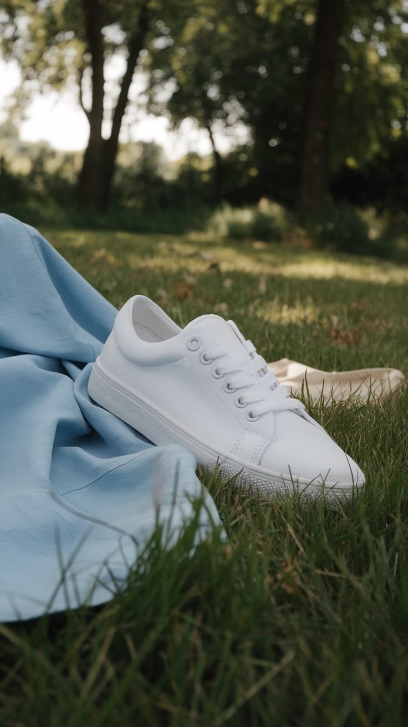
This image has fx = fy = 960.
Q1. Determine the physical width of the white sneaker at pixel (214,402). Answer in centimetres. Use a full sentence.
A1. From the image, the width of the white sneaker at pixel (214,402) is estimated at 11.0 cm.

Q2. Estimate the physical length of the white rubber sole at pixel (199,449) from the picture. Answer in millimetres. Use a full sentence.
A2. The true length of the white rubber sole at pixel (199,449), not its pixel size, is 251 mm.

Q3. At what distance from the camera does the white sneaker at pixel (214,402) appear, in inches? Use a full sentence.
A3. From the lens, the white sneaker at pixel (214,402) is about 33.7 in away.

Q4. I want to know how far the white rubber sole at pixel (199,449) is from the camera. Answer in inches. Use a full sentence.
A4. From the viewpoint of this photo, the white rubber sole at pixel (199,449) is 33.1 in away.

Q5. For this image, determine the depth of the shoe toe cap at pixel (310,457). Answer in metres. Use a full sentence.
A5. Measured from the camera, the shoe toe cap at pixel (310,457) is 0.805 m away.

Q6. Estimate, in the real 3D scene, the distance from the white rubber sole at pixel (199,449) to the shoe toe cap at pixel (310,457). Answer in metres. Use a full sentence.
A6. The distance of the white rubber sole at pixel (199,449) from the shoe toe cap at pixel (310,457) is about 0.100 m.

